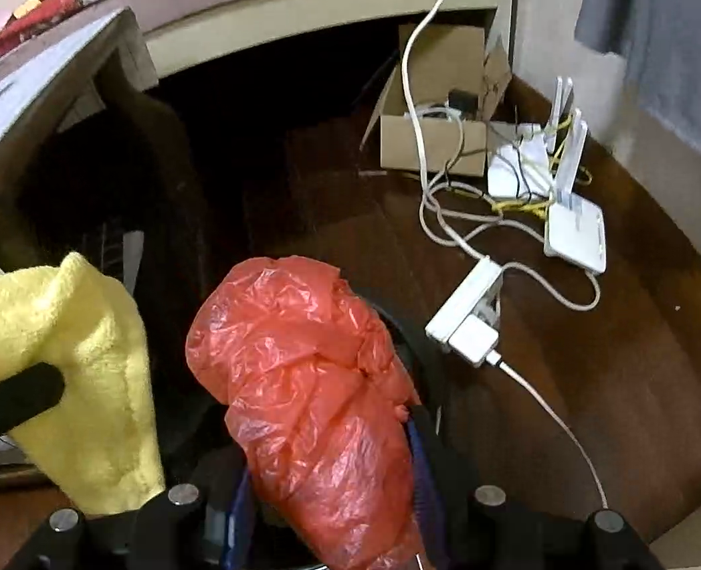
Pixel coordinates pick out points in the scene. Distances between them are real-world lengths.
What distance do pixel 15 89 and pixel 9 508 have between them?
63.0 centimetres

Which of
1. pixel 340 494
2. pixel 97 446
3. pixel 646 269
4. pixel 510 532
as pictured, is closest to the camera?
pixel 510 532

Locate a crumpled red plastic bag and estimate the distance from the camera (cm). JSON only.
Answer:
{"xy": [322, 404], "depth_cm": 8.9}

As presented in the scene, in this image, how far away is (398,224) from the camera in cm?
68.7

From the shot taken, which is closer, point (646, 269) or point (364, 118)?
point (646, 269)

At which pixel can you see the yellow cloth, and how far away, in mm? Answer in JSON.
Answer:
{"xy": [75, 377], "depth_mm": 128}

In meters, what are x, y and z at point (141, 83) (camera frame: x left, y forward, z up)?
(0.338, 0.555, 0.338)

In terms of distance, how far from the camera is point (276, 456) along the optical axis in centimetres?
8.3

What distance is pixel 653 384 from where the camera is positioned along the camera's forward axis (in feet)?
1.49

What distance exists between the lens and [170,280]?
563 mm

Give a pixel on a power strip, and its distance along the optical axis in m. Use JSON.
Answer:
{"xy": [465, 296], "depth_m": 0.508}

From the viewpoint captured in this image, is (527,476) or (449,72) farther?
(449,72)

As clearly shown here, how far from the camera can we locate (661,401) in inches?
17.27

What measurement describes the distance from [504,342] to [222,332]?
0.50 m

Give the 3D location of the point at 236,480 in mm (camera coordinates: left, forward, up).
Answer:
(24, 79, -42)

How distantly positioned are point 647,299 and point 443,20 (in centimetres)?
68.5

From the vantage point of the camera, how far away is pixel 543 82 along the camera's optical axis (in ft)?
2.47

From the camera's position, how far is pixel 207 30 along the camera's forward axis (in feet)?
1.96

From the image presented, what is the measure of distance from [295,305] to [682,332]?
66.9cm

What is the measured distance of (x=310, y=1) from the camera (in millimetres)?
614
